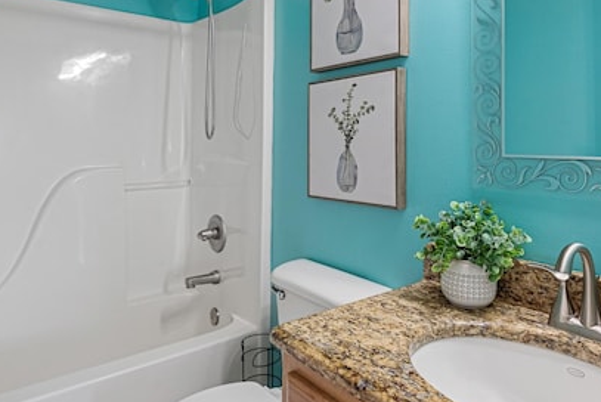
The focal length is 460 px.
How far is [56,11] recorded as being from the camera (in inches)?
79.3

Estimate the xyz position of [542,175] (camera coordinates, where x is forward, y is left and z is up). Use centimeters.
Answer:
(100, -54, 6)

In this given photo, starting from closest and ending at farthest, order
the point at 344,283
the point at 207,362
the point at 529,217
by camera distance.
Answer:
the point at 529,217 → the point at 344,283 → the point at 207,362

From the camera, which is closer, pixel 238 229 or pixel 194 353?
pixel 194 353

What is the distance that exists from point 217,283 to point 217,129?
0.72m

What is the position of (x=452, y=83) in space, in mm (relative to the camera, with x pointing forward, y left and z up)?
(1180, -398, 307)

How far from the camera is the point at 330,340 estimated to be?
84 centimetres

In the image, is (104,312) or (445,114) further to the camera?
(104,312)

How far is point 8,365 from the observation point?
1.96 meters

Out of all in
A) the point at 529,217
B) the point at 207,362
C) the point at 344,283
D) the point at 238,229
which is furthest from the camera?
the point at 238,229

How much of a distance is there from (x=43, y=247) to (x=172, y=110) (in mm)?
872

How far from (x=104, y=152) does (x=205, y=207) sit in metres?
0.53

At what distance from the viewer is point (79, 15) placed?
206 centimetres

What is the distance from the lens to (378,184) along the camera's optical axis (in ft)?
4.52

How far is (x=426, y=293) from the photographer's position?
1119mm

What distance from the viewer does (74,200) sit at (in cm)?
210

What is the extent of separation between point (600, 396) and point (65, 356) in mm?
2038

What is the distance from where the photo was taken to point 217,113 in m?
2.18

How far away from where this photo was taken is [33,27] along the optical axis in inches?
77.4

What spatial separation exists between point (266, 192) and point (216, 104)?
1.84ft

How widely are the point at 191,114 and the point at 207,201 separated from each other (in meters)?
0.48

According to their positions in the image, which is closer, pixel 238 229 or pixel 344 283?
pixel 344 283

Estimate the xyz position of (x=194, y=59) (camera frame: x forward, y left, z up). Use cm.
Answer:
(237, 55, 73)
